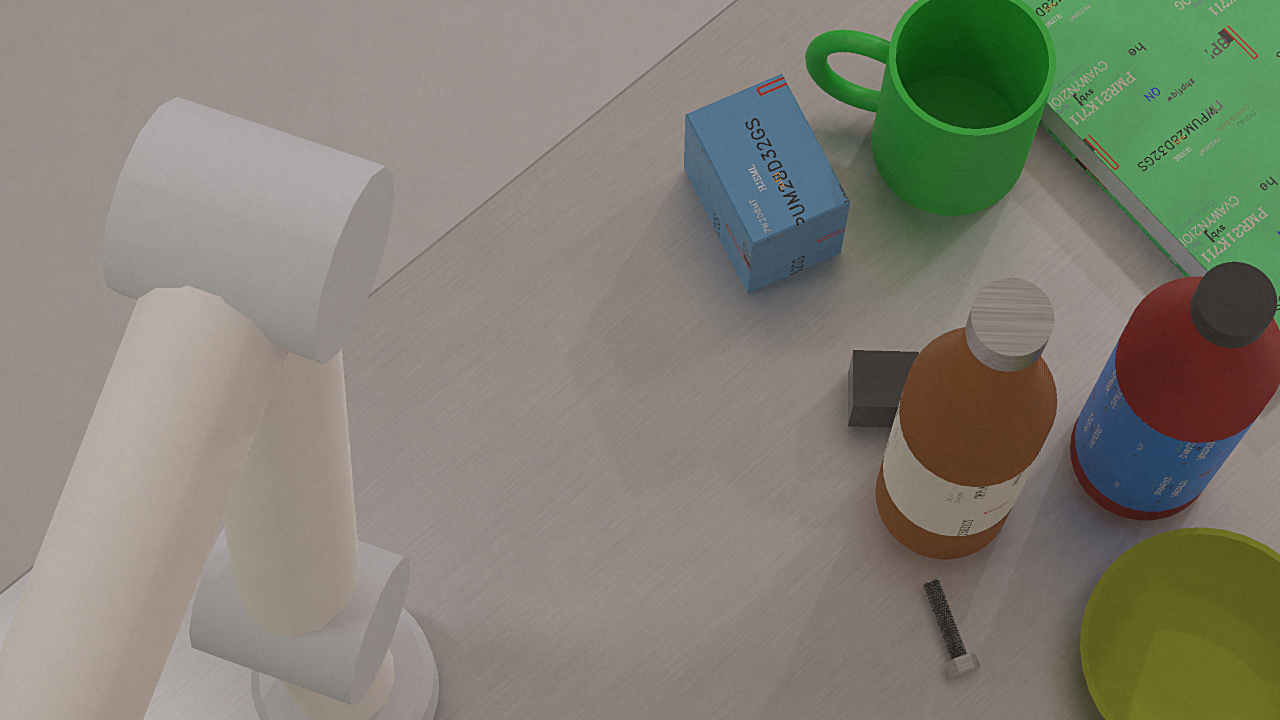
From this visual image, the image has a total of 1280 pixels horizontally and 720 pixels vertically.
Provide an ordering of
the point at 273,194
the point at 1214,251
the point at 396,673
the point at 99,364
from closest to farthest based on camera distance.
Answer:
1. the point at 273,194
2. the point at 396,673
3. the point at 1214,251
4. the point at 99,364

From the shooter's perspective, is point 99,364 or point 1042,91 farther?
point 99,364

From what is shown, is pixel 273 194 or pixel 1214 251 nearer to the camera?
pixel 273 194

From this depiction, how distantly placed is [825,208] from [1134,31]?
0.185 metres

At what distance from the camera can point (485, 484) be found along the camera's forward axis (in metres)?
1.130

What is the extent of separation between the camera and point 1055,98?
1165 mm

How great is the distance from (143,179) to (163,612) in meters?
0.122

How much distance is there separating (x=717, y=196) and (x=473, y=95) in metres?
1.048

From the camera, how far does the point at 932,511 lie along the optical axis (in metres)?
1.054

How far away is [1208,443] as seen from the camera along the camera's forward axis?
101.4 cm

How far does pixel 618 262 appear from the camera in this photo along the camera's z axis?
116.4 centimetres

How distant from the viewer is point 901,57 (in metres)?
1.142

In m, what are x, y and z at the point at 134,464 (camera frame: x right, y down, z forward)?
(-0.140, 0.029, 0.702)

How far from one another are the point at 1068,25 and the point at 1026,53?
5.6 centimetres

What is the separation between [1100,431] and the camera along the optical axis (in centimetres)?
106.8

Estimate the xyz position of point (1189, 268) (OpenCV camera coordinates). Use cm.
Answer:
(25.0, -4.2, 115.5)

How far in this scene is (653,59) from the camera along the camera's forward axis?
7.094ft
